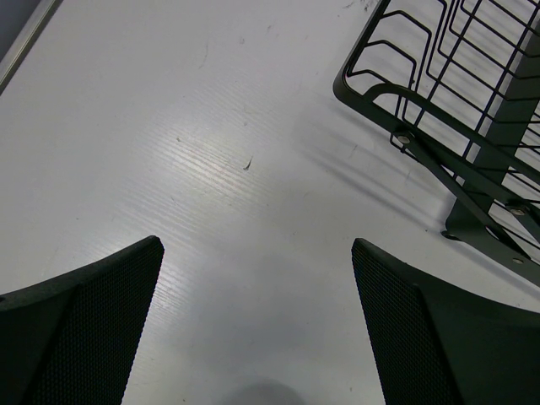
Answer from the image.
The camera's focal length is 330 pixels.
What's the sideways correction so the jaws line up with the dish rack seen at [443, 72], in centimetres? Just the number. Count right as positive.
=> 18.8
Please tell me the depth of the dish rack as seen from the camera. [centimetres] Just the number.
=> 34.6
